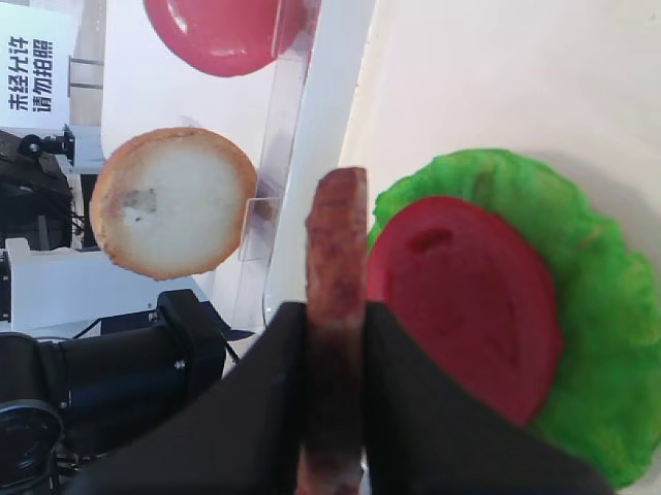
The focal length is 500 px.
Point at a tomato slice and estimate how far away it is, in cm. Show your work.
Location: (460, 278)
Edge pixels: (394, 217), (554, 373)
Size in the image = √((554 - 394)² + (373 - 217)²) = 223 px
True size ≈ 7.5 cm
Depth = focal length · true size / size in the image = 500 · 7.5 / 223 = 16.8 cm
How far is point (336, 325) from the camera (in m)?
0.10
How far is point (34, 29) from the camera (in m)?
2.74
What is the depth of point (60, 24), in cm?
281.7
